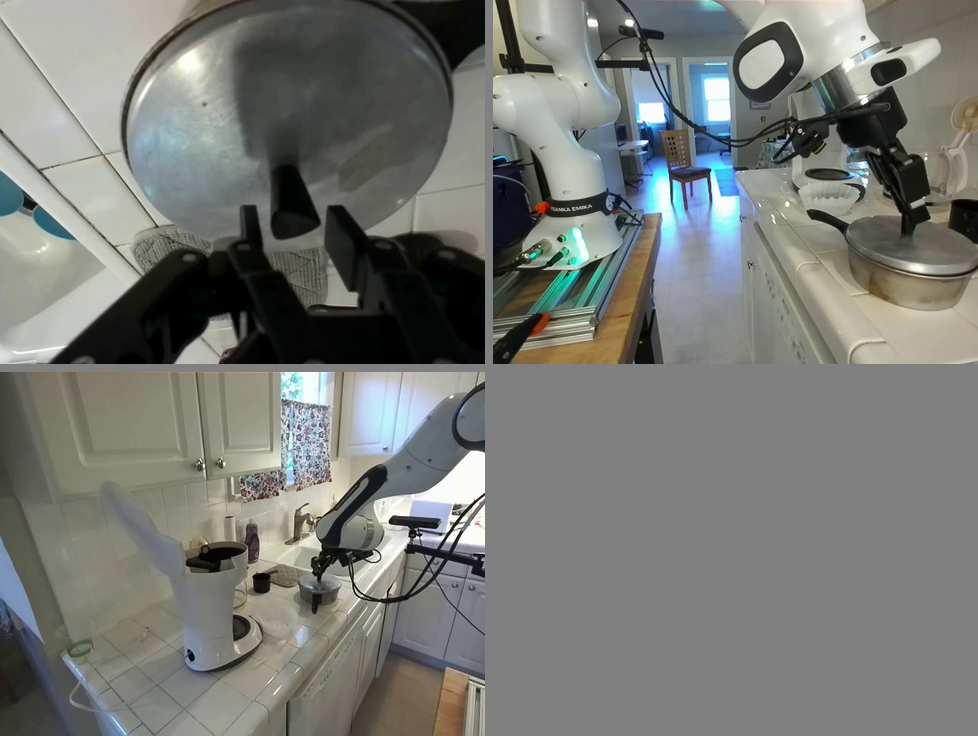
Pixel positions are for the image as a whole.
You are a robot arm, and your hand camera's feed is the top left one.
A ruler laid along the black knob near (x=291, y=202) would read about 1.5 inches.
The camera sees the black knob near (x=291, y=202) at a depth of 6.8 inches.
